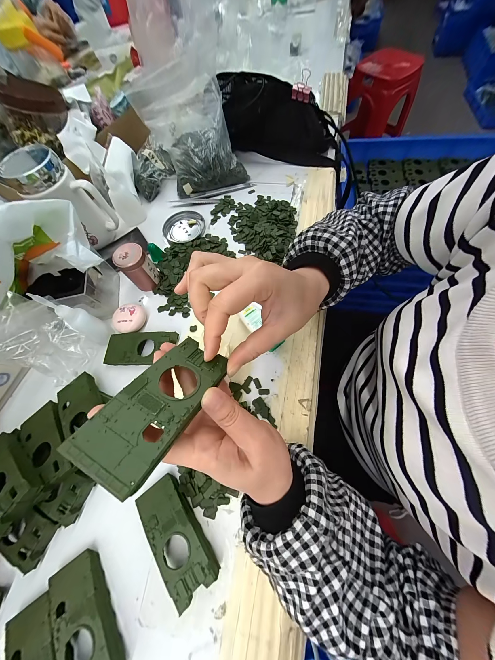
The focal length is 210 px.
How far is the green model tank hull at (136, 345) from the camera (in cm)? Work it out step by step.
Opposite edges: (108, 343), (176, 343)
Actual span ≈ 9.8 cm
Span in pixels = 176 − 108 = 68 px
Distance = focal length × actual span ÷ span in pixels = 210 × 9.8 ÷ 68 = 30.3 cm
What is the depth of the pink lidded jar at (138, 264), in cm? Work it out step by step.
Opposite edges: (119, 246), (157, 285)
Actual span ≈ 8.6 cm
Span in pixels = √((157 − 119)² + (285 − 246)²) = 54 px
Distance = focal length × actual span ÷ span in pixels = 210 × 8.6 ÷ 54 = 33.4 cm
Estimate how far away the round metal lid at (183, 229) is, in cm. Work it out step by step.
Opposite edges: (162, 227), (205, 227)
Actual span ≈ 8.2 cm
Span in pixels = 205 − 162 = 43 px
Distance = focal length × actual span ÷ span in pixels = 210 × 8.2 ÷ 43 = 40.0 cm
